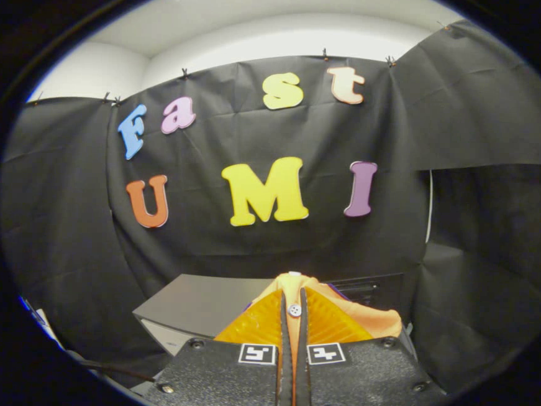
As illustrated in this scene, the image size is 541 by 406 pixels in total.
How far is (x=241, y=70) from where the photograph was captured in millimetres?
825

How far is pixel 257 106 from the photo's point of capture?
2.764 ft

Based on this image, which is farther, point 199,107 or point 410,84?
point 199,107

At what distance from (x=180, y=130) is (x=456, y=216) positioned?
135.9 centimetres

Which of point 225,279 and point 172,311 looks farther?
point 225,279

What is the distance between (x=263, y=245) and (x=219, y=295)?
41.5 centimetres

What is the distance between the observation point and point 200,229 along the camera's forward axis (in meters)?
0.936

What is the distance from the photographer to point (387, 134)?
788 mm

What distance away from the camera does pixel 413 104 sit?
639 millimetres

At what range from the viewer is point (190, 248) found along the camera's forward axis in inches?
37.58

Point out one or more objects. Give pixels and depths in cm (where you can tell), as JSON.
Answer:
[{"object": "washing machine", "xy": [191, 304], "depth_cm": 47.6}, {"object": "dark control panel", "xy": [369, 290], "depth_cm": 50.6}, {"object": "thin dark cable", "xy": [108, 368]}, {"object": "small white button", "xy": [295, 309]}]

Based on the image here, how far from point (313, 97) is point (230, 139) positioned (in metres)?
0.453

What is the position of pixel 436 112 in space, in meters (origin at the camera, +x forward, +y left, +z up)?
(0.509, -0.650, 0.439)

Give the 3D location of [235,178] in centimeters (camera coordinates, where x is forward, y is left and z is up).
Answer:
(88.0, 15.6, 12.3)

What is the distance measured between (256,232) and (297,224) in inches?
7.58

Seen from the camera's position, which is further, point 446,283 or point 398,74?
point 398,74

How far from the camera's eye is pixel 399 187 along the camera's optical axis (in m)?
0.794

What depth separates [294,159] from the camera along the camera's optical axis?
0.848 m
